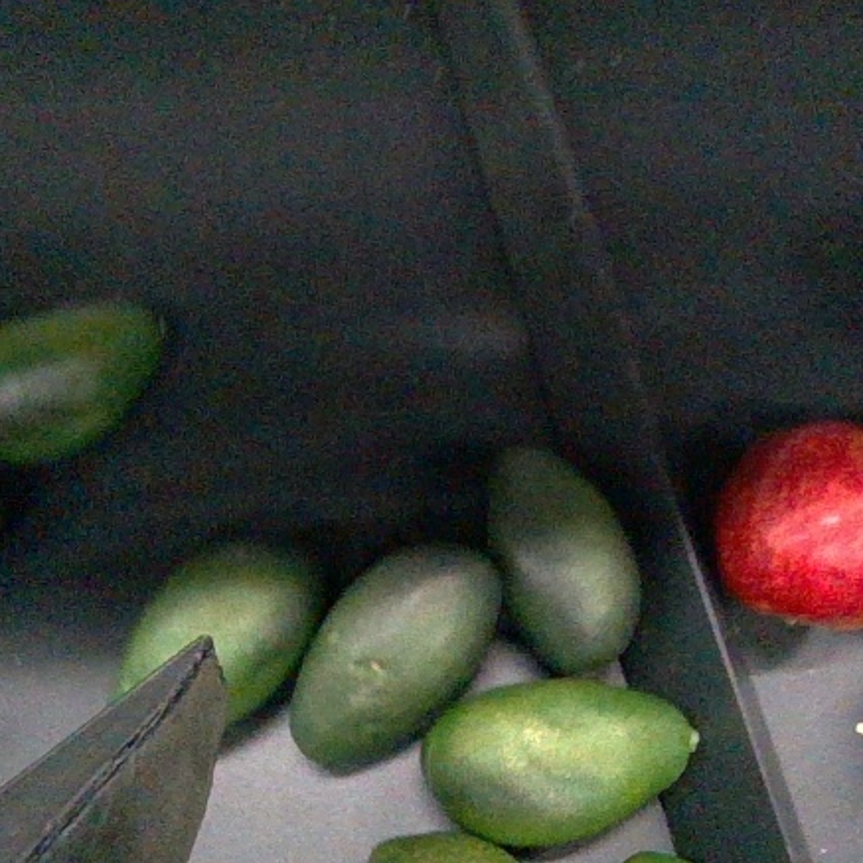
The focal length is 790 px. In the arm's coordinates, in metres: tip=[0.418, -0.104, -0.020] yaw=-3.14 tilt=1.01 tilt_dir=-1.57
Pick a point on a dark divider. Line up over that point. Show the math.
Dark divider: at (625, 490)
Going straight down, the gripper lands at: (478, 809)
Error right in the image ≈ 0.059 m
Error up in the image ≈ 0.124 m
Image right, in the arm's axes = (cos(yaw), sin(yaw)) = (cos(-3.14), sin(-3.14)) = (-1.000, -0.002)
Image up, in the arm's axes = (-sin(yaw), cos(yaw)) = (0.002, -1.000)
Move = error right · image right + error up · image up = 0.059 · (-1.000, -0.002) + 0.124 · (0.002, -1.000) = (-0.059, -0.124) m
Goal = tip + move = (0.418, -0.104) + (-0.059, -0.124) = (0.359, -0.228) m
Distance to move = √((-0.059)² + (-0.124)²) = 0.137 m
Lined up already (within 0.02 m)? 0.137 ≥ 0.02, so no
